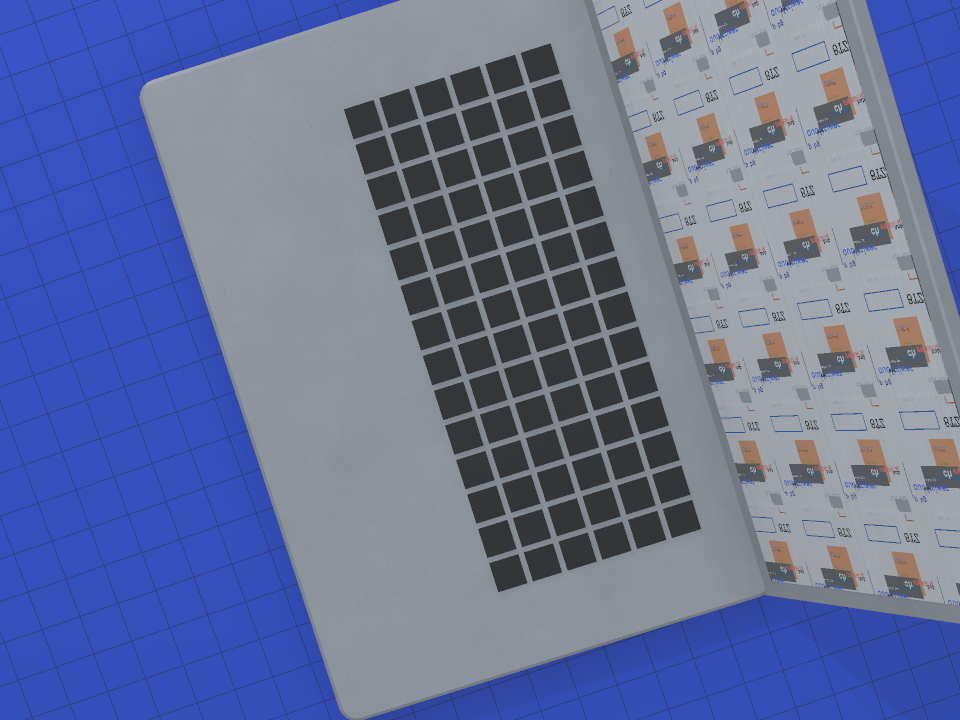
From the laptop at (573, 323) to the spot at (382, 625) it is 18.7 cm.
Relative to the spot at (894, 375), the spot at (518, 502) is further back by 16.2 cm.
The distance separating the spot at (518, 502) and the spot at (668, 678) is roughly 12.6 cm.
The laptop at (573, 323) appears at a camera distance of 92.2 cm.
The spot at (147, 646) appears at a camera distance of 94.9 cm.
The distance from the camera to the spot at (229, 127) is 91.6 cm.
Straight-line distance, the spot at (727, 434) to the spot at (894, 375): 16.1 cm.
